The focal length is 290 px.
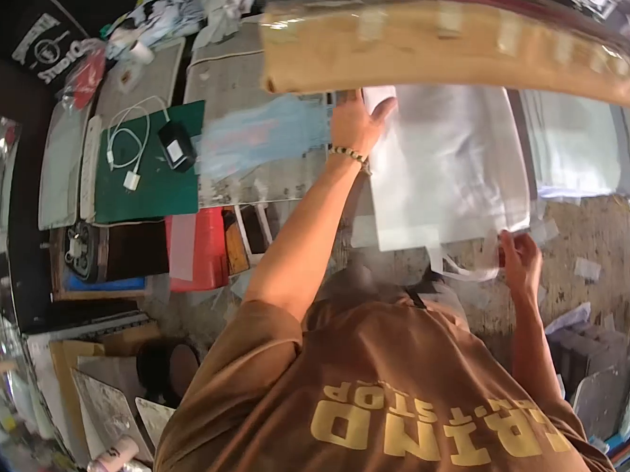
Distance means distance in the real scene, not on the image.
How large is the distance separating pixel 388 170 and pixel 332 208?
149 mm

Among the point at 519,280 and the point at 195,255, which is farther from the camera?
the point at 195,255

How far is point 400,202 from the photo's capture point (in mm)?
485

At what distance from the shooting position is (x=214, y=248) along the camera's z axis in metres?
0.895

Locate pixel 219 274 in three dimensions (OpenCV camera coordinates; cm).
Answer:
(-31.1, 12.4, 90.1)

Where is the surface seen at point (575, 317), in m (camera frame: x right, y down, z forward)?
(1.415, 0.501, 1.097)

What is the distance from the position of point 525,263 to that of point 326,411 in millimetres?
388

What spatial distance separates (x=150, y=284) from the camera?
1.458 meters

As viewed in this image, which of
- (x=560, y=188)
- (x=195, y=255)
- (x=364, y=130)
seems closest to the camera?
(x=364, y=130)

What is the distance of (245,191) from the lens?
66.2 centimetres

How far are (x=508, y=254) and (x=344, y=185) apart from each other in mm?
298

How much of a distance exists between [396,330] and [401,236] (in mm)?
170

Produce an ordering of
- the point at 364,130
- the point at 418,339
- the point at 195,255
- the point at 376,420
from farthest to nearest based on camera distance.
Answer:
the point at 195,255
the point at 364,130
the point at 418,339
the point at 376,420

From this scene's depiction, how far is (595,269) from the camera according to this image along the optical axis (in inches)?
41.35

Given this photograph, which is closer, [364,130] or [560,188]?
[364,130]

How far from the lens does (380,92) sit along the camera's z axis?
468mm

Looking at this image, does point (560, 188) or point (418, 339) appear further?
point (560, 188)

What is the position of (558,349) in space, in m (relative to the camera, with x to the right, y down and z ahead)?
(1.126, 0.584, 0.958)

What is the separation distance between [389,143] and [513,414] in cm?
45.5

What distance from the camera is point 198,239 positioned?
2.891ft

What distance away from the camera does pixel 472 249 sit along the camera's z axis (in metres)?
0.471

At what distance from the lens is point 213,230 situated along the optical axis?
89.3cm

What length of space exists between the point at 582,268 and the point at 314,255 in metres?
1.609
